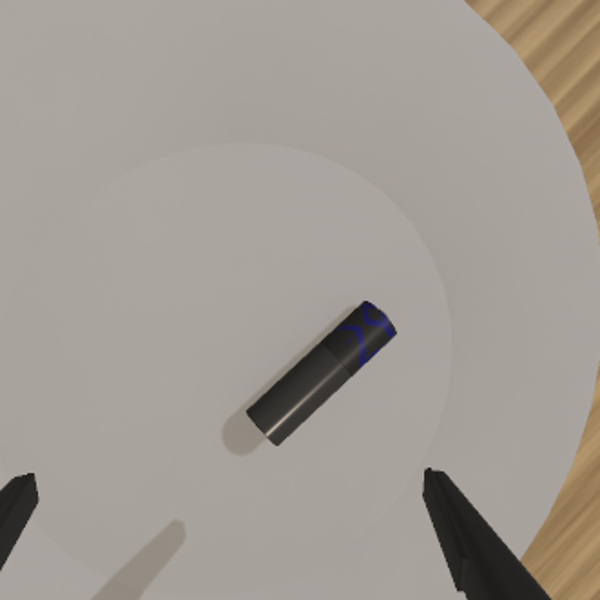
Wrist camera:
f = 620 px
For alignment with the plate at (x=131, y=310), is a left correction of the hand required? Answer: yes
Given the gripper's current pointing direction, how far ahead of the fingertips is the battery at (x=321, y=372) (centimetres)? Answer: 5.2 centimetres
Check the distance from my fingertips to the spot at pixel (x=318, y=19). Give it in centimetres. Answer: 11.9 centimetres
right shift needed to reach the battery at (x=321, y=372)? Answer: yes
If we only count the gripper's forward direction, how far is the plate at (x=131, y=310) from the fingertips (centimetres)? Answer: 5.0 centimetres
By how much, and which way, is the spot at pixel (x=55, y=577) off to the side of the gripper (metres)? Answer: 0.054 metres to the left
